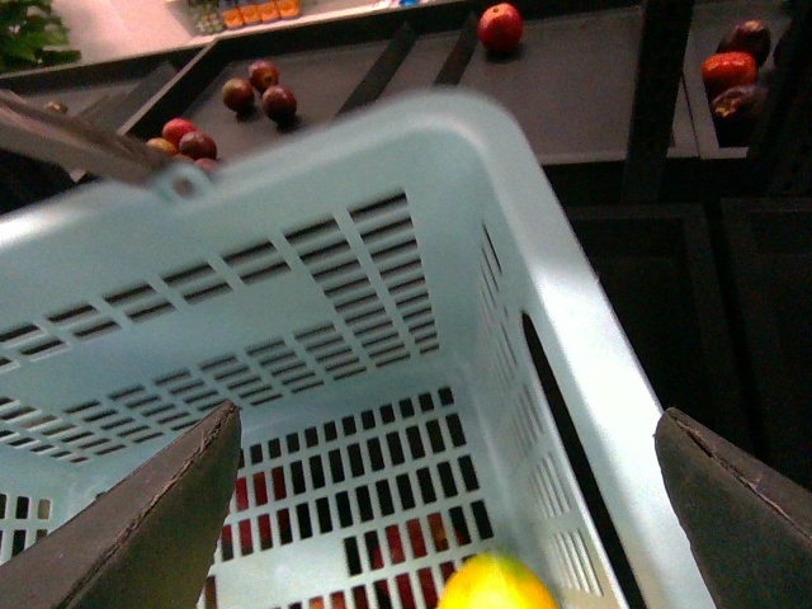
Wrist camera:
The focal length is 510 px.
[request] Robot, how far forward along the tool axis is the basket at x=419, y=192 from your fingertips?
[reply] 0.130 m
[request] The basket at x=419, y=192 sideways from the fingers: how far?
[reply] Left 0.003 m
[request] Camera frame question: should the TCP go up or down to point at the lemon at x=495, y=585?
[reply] Down
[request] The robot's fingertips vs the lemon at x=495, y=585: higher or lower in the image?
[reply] Higher
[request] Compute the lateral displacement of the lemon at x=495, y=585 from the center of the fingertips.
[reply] Right 0.038 m
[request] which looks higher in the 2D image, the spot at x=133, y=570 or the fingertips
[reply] The fingertips
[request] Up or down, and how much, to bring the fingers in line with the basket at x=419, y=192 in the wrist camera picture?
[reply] Up 0.007 m
